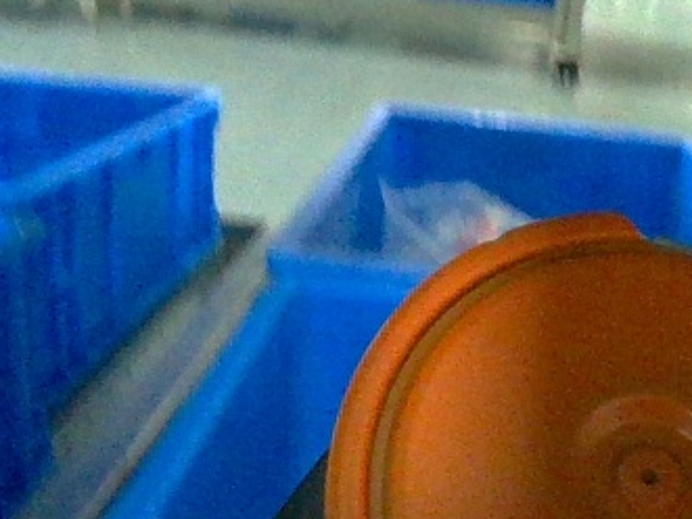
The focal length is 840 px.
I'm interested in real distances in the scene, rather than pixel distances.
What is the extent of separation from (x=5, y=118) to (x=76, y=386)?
1.462 feet

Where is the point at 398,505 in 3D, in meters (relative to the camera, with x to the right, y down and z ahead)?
(0.004, 0.019, 0.064)

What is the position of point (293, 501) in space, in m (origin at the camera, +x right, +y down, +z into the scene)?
(-0.004, 0.021, 0.075)

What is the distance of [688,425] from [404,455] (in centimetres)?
2.2

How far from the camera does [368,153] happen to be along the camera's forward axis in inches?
30.09

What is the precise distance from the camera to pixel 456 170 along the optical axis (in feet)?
2.950

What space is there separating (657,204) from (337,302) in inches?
21.83

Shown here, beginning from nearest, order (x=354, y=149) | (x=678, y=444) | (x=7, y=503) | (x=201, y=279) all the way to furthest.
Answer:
(x=678, y=444) → (x=7, y=503) → (x=354, y=149) → (x=201, y=279)

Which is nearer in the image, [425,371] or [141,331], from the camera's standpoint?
[425,371]

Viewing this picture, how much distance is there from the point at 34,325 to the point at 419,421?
513 mm

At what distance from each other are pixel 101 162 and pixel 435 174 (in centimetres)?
36.5

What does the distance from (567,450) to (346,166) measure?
0.621 meters

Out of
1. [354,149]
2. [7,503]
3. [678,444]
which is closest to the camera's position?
[678,444]

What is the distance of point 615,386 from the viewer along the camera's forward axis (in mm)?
61

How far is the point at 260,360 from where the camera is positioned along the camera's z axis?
0.398 metres

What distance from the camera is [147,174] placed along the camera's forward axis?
756 millimetres

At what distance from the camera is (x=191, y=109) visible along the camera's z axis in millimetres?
841

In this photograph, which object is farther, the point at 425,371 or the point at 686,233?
the point at 686,233

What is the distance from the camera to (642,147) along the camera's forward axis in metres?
0.871

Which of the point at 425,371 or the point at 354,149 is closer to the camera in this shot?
the point at 425,371

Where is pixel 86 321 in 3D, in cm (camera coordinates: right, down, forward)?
(-19.3, 4.7, 67.3)

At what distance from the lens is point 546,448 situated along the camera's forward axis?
6.2 cm

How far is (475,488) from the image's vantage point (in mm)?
63
